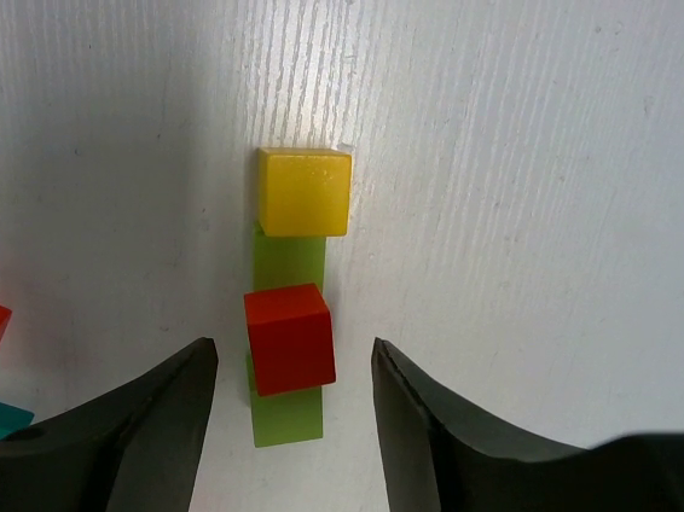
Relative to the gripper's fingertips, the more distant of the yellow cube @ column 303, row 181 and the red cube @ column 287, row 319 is the yellow cube.
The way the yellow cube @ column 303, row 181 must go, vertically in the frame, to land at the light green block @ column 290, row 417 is down.
